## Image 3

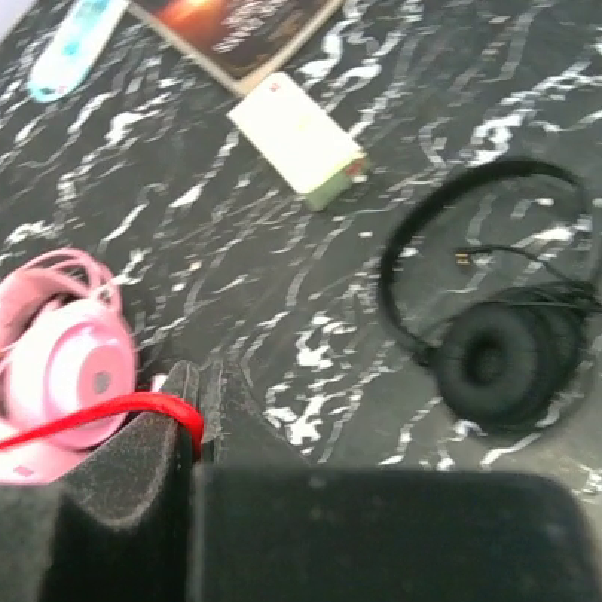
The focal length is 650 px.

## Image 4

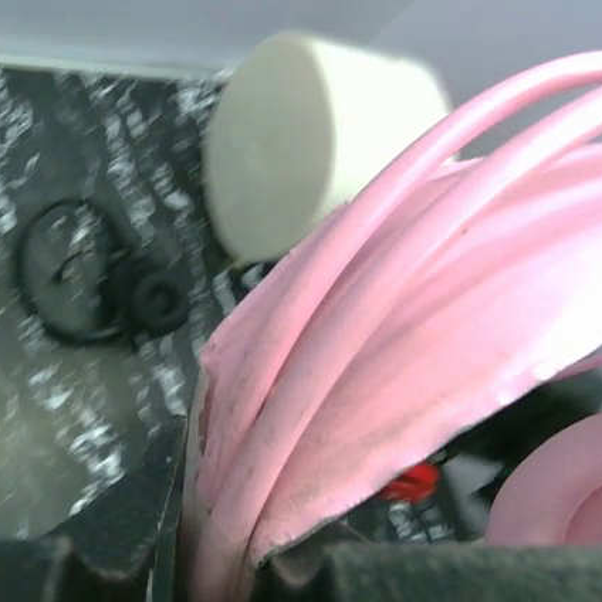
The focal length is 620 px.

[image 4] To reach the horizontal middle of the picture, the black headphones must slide right.
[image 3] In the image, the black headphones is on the right.
